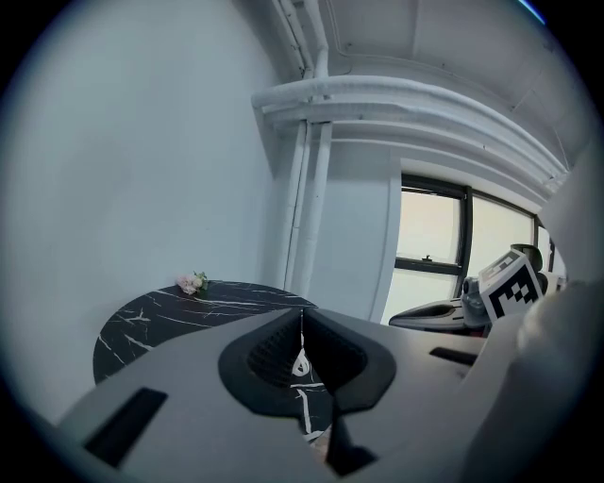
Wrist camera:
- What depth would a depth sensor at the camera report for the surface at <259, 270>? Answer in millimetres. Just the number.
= 1352
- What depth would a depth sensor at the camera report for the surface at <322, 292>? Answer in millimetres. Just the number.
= 1244
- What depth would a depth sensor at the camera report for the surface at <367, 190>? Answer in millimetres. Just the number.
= 1140
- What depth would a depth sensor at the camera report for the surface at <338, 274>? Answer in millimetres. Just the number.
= 1208
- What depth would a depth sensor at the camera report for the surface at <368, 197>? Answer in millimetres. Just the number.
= 1139
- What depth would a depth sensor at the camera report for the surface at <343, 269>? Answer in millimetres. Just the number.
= 1195
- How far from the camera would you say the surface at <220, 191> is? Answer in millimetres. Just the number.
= 797
